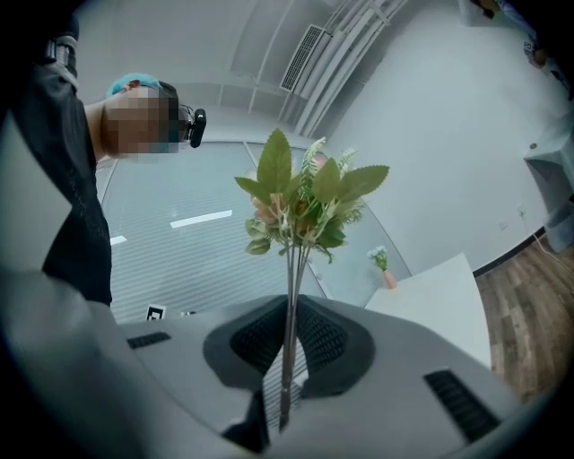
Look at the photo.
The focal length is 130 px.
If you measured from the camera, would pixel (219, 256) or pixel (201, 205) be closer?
pixel (219, 256)
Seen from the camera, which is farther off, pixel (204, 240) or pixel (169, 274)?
pixel (204, 240)
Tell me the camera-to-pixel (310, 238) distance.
112 mm
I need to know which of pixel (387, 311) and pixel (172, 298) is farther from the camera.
pixel (387, 311)
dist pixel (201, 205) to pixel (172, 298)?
495 mm
